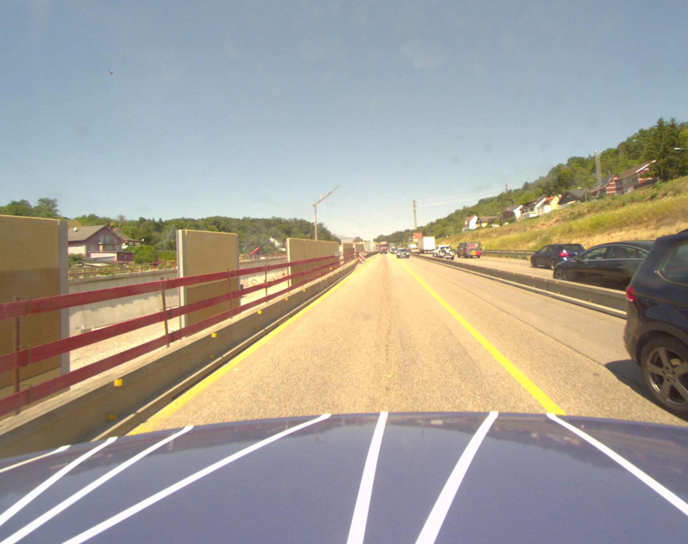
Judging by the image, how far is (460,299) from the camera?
9.56 meters

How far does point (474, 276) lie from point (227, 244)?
1305 centimetres

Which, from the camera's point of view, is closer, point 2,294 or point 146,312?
point 2,294

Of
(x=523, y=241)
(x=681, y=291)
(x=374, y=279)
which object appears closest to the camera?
(x=681, y=291)

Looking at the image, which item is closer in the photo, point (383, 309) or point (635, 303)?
point (635, 303)

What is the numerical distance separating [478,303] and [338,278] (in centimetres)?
781

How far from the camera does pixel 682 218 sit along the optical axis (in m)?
18.6

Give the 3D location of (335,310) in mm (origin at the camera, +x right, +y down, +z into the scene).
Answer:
(-145, 1025, 9126)

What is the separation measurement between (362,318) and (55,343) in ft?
25.6

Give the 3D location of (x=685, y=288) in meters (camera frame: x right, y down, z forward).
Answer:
(3.61, 0.18, 3.00)

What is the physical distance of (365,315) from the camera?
8169 mm

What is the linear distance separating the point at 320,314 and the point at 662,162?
81.1 meters

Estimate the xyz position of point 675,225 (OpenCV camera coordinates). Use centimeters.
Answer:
(2192, -302, 1856)

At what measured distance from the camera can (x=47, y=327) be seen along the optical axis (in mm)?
3846

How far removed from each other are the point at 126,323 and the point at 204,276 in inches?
1103

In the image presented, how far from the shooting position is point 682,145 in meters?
51.3

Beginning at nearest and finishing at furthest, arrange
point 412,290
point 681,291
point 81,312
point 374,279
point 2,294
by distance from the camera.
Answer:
point 681,291, point 81,312, point 2,294, point 412,290, point 374,279

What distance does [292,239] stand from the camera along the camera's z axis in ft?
98.0

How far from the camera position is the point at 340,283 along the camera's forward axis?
15783 mm

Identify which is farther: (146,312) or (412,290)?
(146,312)

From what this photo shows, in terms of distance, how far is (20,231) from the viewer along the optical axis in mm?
8520

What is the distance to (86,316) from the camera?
428 cm

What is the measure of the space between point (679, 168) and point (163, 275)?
87660 mm
